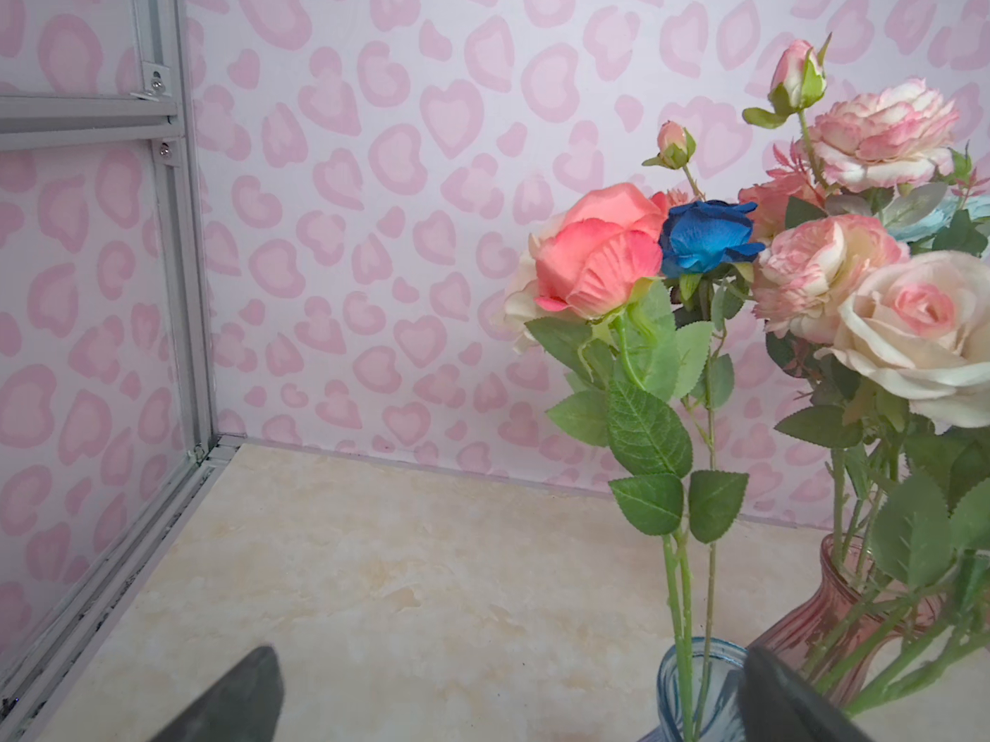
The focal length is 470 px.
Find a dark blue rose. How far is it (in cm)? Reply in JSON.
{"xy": [709, 229], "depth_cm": 26.3}
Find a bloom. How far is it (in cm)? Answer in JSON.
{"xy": [929, 335], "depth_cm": 21.7}
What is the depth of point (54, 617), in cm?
48.4
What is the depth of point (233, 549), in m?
0.541
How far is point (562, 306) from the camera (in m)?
0.213
